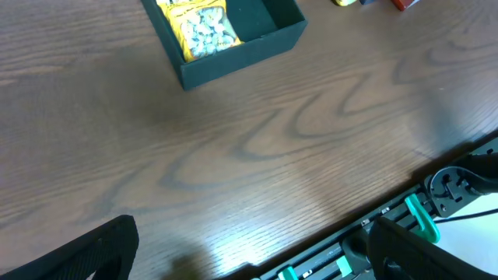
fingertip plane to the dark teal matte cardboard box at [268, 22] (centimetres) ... 42.4
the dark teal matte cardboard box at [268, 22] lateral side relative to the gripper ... right
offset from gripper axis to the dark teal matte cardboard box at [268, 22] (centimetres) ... right 3.2, then up 6.4
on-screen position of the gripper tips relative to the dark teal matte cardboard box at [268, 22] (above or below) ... below
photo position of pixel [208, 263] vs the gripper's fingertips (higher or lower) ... lower
